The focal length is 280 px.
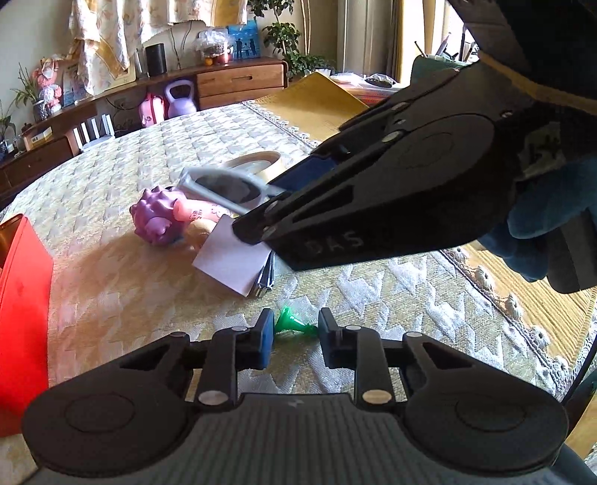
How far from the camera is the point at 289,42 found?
4.546 feet

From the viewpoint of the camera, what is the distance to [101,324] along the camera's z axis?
16.1 cm

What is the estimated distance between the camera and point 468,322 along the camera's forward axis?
0.163 metres

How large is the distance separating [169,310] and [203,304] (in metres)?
0.025

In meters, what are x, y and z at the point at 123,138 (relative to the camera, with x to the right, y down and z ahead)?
(-0.333, -0.214, 0.438)

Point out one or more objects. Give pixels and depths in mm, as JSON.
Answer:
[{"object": "quilted tablecloth", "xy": [149, 291], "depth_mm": 185}, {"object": "sunglasses", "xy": [224, 185], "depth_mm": 159}]

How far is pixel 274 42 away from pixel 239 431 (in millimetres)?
1903

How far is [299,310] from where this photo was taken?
0.578 feet

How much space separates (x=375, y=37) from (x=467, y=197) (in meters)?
1.816

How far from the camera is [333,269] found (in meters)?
0.201

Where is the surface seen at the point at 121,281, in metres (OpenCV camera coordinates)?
(-0.138, 0.025, 0.191)

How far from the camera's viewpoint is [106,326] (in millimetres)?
160

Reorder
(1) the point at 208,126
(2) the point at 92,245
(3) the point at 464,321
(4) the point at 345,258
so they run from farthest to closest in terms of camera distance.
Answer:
(1) the point at 208,126, (2) the point at 92,245, (3) the point at 464,321, (4) the point at 345,258

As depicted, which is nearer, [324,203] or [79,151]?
[324,203]

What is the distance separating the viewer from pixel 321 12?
4.219 ft

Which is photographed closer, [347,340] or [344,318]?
[347,340]

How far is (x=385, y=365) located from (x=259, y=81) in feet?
5.426

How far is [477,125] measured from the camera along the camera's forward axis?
0.187 feet
